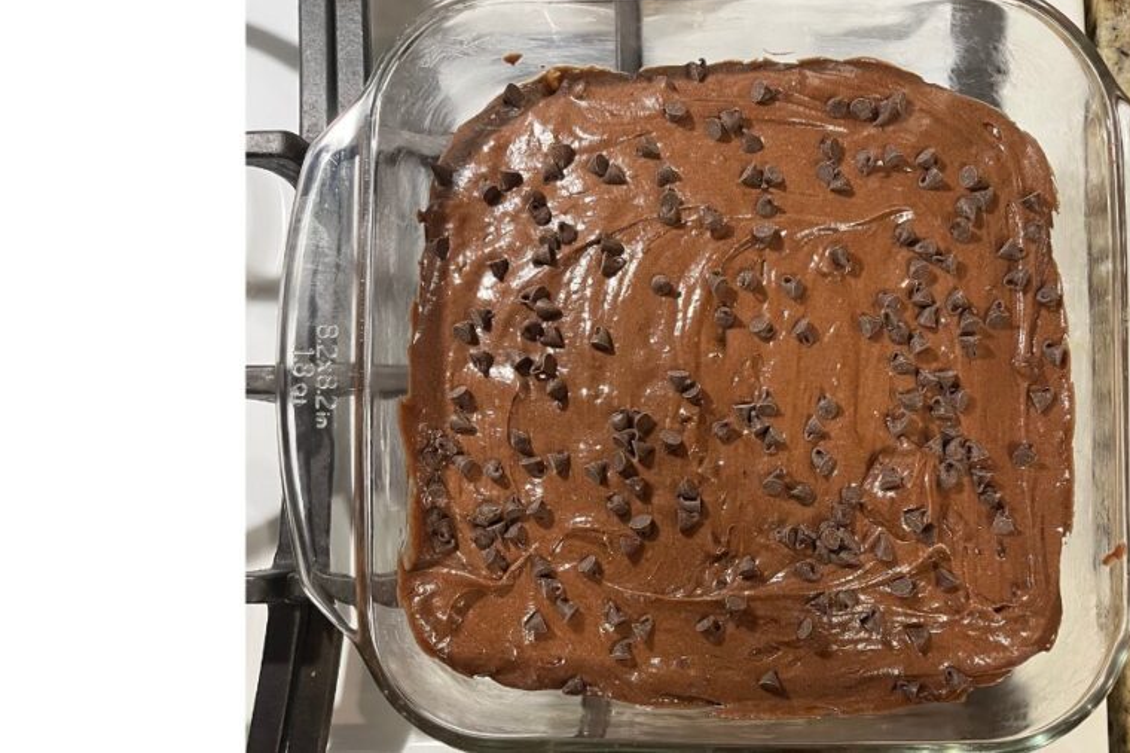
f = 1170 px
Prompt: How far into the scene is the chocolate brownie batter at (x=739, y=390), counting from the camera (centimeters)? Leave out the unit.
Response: 33.8

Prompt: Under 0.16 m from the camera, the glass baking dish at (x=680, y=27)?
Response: No.

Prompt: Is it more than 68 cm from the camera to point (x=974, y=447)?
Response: No.

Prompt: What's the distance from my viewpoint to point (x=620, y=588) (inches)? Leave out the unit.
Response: 13.4

